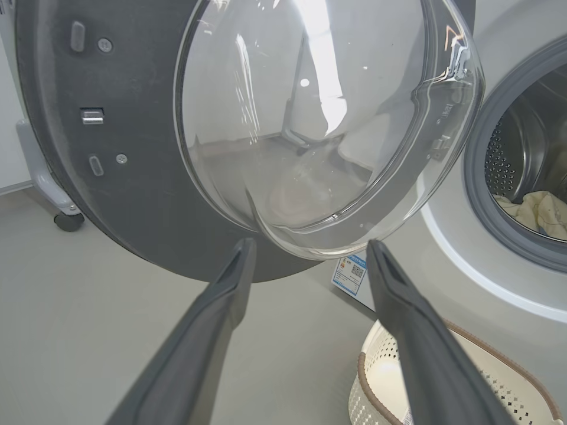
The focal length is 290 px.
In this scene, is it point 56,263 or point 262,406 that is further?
point 56,263

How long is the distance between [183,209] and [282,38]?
155mm

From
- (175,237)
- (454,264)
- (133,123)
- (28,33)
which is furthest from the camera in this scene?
(454,264)

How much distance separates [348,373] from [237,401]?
0.216 metres

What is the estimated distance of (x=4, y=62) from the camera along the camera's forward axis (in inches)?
23.20

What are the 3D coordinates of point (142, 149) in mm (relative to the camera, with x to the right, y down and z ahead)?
(-99, -45, 211)

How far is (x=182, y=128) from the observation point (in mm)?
216

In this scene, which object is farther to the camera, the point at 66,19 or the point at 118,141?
the point at 118,141

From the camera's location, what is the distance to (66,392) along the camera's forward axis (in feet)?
1.619

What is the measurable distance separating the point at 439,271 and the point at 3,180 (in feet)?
3.224

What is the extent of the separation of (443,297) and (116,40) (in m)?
0.594

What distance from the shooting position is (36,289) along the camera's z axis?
0.644m

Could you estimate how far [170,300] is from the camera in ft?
2.192

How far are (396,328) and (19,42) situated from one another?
0.758 feet

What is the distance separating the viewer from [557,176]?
60.6cm

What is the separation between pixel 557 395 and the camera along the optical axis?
442 mm

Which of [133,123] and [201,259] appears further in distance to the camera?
[201,259]

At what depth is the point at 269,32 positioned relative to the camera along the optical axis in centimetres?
19.3

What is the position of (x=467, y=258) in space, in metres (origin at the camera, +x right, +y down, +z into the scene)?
(0.325, 0.082, 0.481)

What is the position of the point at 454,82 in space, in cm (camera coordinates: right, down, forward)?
(15.6, -11.9, 24.5)

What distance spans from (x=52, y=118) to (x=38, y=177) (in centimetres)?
69.5

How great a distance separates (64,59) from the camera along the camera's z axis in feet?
0.542

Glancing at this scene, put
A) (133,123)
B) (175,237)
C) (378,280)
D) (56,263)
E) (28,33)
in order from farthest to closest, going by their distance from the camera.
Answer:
1. (56,263)
2. (175,237)
3. (133,123)
4. (28,33)
5. (378,280)
